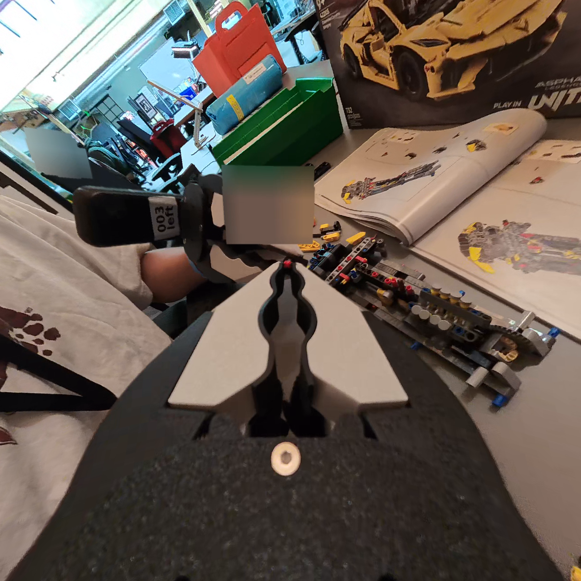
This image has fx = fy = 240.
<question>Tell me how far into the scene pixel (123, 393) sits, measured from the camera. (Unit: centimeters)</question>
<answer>6.6 cm</answer>
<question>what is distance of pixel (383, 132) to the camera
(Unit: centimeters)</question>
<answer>46.2 cm</answer>
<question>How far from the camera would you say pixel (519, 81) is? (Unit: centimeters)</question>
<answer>28.6 cm</answer>
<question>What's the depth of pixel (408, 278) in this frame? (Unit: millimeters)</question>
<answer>257 mm</answer>
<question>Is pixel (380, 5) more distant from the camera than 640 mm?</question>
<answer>no</answer>
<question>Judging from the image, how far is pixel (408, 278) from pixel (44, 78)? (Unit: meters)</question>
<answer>6.866 m</answer>
